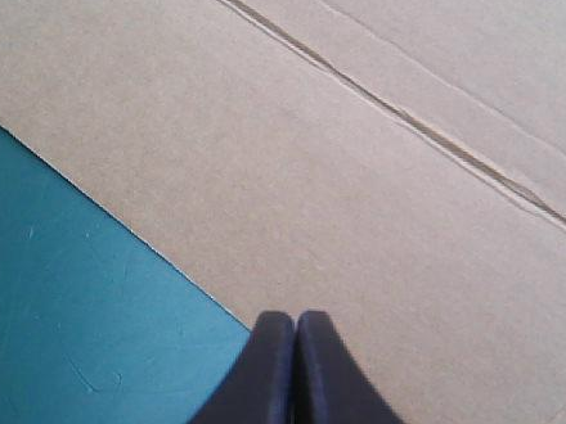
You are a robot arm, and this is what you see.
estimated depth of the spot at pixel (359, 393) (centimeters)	8.9
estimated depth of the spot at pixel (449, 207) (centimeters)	25.4
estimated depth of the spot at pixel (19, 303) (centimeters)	24.0
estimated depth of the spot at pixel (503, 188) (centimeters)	25.7
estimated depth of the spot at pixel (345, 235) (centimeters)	25.0
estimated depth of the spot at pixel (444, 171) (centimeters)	25.9
